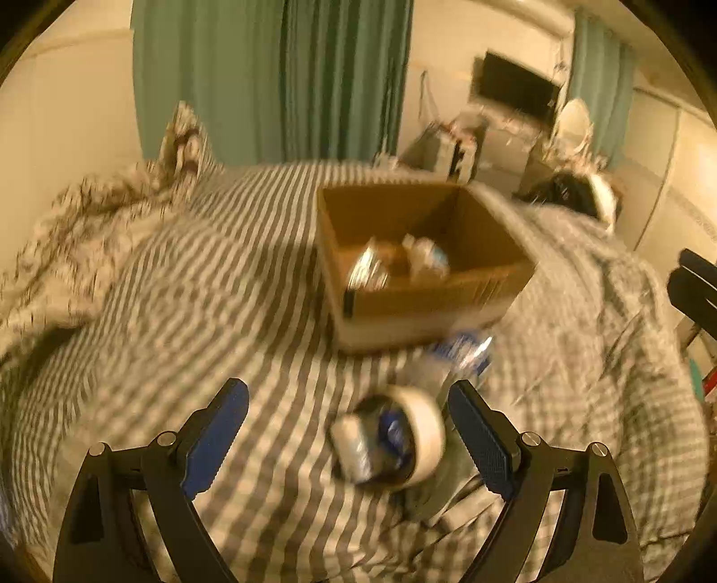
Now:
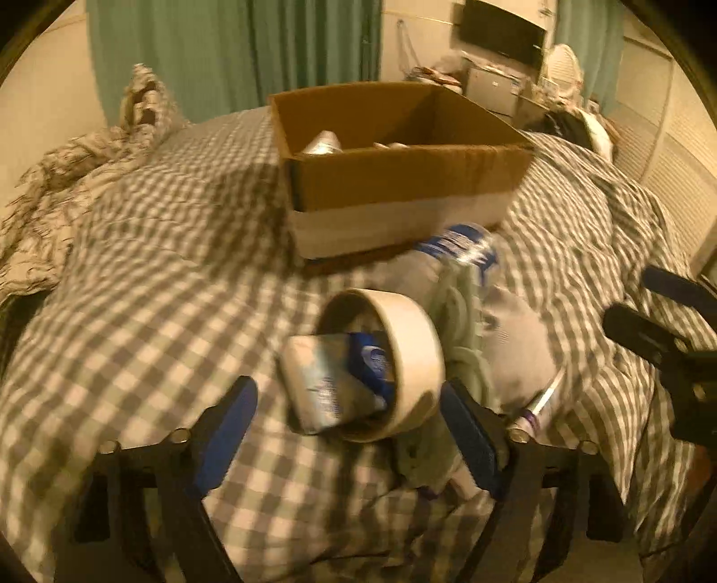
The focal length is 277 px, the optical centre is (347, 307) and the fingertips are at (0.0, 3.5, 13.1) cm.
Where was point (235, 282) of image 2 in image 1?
[290, 365]
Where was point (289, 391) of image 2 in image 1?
[336, 454]
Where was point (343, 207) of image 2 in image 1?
[381, 319]
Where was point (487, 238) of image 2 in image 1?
[486, 340]
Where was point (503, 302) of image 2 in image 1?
[491, 394]
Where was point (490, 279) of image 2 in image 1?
[484, 376]
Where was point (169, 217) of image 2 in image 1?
[219, 286]
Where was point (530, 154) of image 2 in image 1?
[531, 270]
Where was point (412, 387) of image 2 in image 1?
[424, 459]
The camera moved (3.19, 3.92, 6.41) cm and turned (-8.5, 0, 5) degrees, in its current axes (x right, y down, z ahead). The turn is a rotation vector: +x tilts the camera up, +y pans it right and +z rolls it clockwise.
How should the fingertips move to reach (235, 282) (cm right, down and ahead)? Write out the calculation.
Same point in image 1: (290, 365)
Lens distortion: too large to triangulate
Estimated depth ≈ 19.9 cm
Right of the camera ≈ -8.6 cm
Down from the camera ≈ -1.9 cm
Offset = (right, down, depth) - fingertips = (-8.6, -1.9, 19.9) - (0.0, 3.5, 13.1) = (-8.6, -5.4, 6.8) cm
Would closing now pinch that exact spot? no
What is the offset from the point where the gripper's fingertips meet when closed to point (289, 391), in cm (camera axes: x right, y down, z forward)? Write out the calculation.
Same point in image 1: (336, 454)
Lens distortion: significant, but it mostly cancels in the depth
Corrected for the turn = (336, 454) rotated by (8.5, 0, -5) degrees = (347, 405)
Parallax in x = 347 - 289 = 58 px
Pixels from centre = 347 - 347 = 0 px
Depth = (focal length * move right - pixels from centre * move ahead) / parallax = (277 * 3.19 - 0 * 6.41) / 58 = (883.63 - 0) / 58 = 883.63 / 58 = 15.2 cm
Right of the camera ≈ -3.3 cm
Down from the camera ≈ 4.9 cm
Offset = (right, down, depth) - fingertips = (-3.3, 4.9, 15.2) - (0.0, 3.5, 13.1) = (-3.3, 1.4, 2.1) cm
Would closing now pinch that exact spot? no
